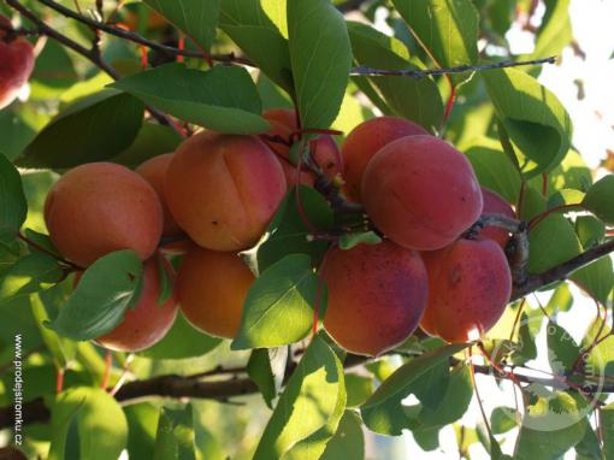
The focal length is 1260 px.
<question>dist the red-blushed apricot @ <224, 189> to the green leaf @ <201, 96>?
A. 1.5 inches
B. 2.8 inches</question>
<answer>A.</answer>
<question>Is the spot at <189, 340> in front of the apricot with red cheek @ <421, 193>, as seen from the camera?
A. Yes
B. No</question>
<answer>B.</answer>
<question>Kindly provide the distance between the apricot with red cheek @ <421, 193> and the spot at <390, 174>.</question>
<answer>0.6 inches.</answer>
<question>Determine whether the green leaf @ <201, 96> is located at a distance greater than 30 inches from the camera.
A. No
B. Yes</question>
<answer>A.</answer>
